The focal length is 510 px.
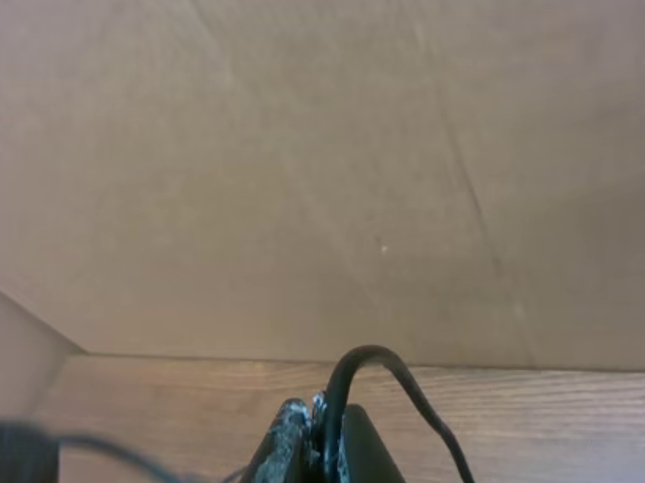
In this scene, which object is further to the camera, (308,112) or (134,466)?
(134,466)

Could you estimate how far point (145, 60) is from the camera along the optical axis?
375 mm

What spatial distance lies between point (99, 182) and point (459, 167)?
359 mm

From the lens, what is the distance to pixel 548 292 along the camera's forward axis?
45.4 cm

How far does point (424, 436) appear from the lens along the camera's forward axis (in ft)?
1.885

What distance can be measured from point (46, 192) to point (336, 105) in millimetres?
379

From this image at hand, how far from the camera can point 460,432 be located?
1.832 ft

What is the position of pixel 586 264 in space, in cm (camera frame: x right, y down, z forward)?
(21.8, 1.9, 41.3)

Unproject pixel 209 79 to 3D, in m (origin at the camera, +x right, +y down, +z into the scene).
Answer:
(-0.082, -0.118, 0.372)

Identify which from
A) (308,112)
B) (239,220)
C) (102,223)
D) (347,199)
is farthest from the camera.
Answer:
(102,223)

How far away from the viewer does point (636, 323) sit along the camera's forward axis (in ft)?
1.489

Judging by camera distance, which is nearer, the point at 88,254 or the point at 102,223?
the point at 102,223

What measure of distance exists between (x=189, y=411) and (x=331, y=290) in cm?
36.5

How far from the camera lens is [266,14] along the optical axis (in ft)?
1.043

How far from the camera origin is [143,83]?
395 millimetres

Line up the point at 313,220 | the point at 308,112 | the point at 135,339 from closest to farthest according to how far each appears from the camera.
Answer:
the point at 308,112
the point at 313,220
the point at 135,339

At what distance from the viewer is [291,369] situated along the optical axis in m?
0.732

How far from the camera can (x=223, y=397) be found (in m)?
0.759

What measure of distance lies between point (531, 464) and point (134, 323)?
594 mm

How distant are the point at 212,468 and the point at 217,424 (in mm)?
62

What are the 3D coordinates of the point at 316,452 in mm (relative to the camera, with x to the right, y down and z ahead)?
(-1, 31, 75)

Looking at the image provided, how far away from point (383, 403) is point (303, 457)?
0.585 meters

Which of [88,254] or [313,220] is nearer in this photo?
[313,220]
